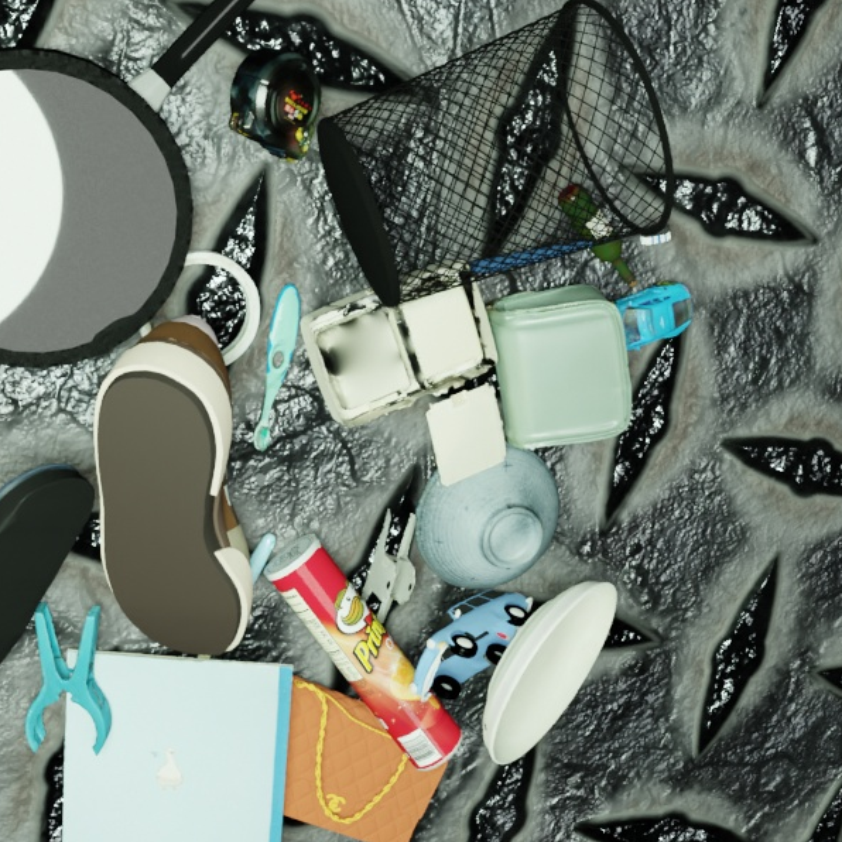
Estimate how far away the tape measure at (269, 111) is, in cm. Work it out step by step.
Opposite edges: (275, 50), (275, 156)
Real span parallel to the image plane ≈ 7.7 cm
Span in pixels = 156 − 50 = 106 px
Focal length ≈ 1300 px
Distance from the camera = focal length × real span ÷ span in pixels = 1300 × 7.7 ÷ 106 = 94.4 cm
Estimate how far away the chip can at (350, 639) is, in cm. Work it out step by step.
Opposite edges: (284, 550), (447, 759)
Real span parallel to the image plane ≈ 21.7 cm
Span in pixels = √((447 − 284)² + (759 − 550)²) = 265 px
Distance from the camera = focal length × real span ÷ span in pixels = 1300 × 21.7 ÷ 265 = 106.5 cm
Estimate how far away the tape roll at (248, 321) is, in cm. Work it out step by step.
Opposite edges: (191, 251), (235, 362)
Real span parallel to the image plane ≈ 9.0 cm
Span in pixels = √((235 − 191)² + (362 − 251)²) = 119 px
Distance from the camera = focal length × real span ÷ span in pixels = 1300 × 9.0 ÷ 119 = 98.3 cm
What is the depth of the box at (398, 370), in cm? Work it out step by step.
Opposite edges: (306, 355), (497, 355)
Real span parallel to the image plane ≈ 15.3 cm
Span in pixels = 497 − 306 = 191 px
Distance from the camera = focal length × real span ÷ span in pixels = 1300 × 15.3 ÷ 191 = 104.1 cm
